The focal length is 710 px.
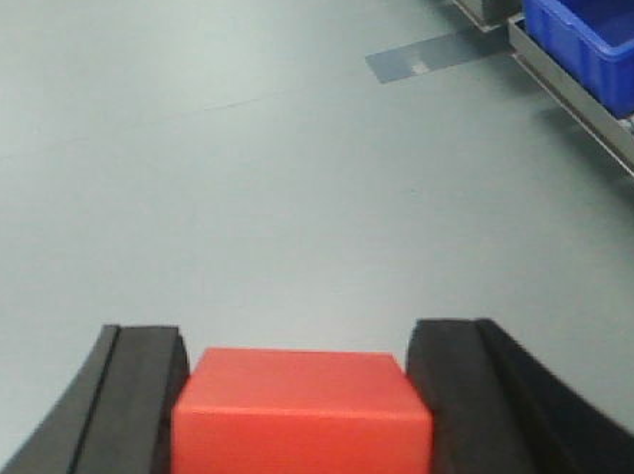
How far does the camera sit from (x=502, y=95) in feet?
5.19

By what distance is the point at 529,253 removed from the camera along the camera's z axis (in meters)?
1.31

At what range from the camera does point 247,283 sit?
1.42m

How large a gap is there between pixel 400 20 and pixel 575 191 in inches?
30.40

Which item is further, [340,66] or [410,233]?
[340,66]

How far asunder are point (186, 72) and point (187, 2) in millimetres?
426

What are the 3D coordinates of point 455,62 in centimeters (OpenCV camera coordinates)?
(33.4, -42.3, 170.6)

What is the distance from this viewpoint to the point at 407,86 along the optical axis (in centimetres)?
167.3

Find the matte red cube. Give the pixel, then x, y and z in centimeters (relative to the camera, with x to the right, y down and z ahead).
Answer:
(299, 456), at (-0.3, 3.1, 10.4)

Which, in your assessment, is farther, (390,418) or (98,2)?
(98,2)

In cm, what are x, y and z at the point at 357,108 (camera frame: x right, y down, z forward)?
(9.5, -30.3, 165.8)

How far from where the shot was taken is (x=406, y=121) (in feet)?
5.21

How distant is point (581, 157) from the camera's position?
1.47 meters

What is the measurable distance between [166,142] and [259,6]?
643 mm

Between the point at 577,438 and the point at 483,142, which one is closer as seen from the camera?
the point at 577,438

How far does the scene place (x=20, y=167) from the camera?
168.7 cm

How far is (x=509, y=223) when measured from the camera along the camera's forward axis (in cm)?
135.8

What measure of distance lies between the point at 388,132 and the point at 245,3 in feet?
2.61
